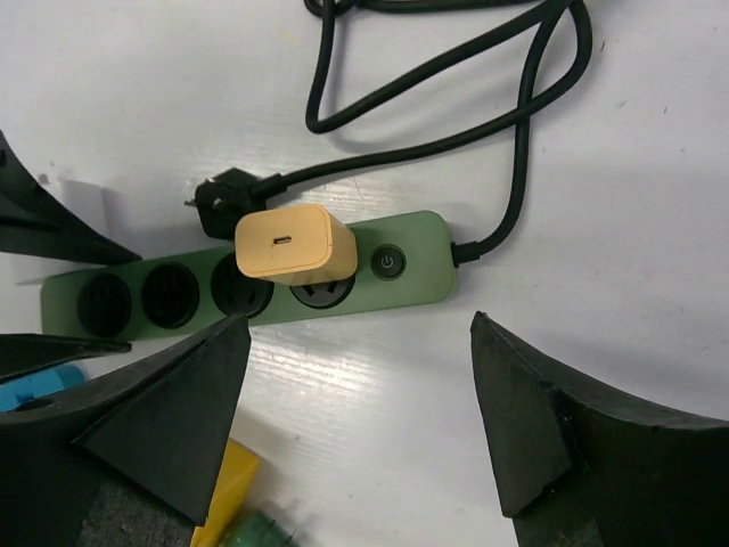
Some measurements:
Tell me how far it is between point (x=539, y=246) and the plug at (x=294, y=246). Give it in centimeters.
It's about 12.9 cm.
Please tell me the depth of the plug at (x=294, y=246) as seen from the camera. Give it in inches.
Roughly 7.2 in from the viewpoint.
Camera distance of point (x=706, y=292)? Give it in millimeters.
It's roughly 216 mm from the lens.
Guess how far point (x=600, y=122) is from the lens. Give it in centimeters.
Approximately 22.5 cm.
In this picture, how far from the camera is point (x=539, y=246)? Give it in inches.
It's 9.2 in away.
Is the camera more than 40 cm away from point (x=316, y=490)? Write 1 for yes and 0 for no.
0
